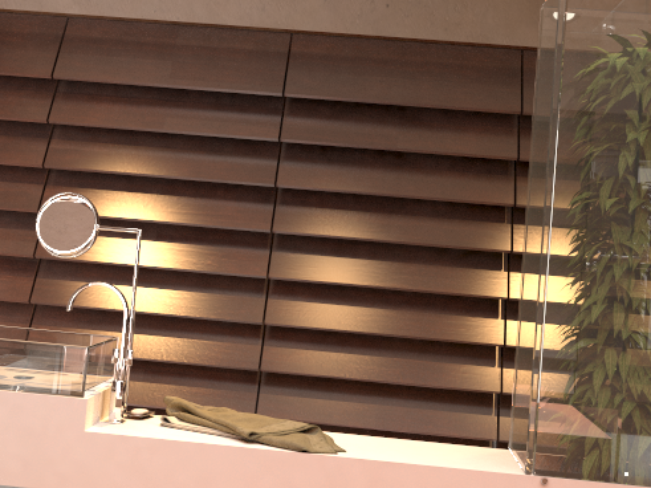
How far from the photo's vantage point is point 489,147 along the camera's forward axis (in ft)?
15.8

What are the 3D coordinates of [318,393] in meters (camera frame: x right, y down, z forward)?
(-0.03, 0.61, 4.90)

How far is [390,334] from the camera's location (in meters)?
4.83

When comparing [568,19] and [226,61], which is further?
[226,61]

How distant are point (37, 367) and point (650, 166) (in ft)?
5.16

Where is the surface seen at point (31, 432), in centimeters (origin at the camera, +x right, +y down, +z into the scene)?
(-72, 46, 291)

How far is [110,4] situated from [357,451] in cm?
270

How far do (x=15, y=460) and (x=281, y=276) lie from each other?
2055 mm

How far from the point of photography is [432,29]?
16.1ft

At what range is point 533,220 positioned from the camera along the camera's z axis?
119 inches

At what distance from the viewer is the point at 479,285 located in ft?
15.8

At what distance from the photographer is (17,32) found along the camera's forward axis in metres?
5.00

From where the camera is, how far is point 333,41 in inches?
196

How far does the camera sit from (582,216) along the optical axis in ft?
9.35

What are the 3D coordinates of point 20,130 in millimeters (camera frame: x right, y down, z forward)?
(-1305, -485, 4977)

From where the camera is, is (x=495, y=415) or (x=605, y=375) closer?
(x=605, y=375)

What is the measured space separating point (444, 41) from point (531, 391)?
7.84 ft

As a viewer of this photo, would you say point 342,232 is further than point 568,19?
Yes

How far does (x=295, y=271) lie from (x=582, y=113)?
2184 mm

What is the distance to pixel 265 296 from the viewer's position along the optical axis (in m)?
4.91

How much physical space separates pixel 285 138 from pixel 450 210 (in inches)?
29.3
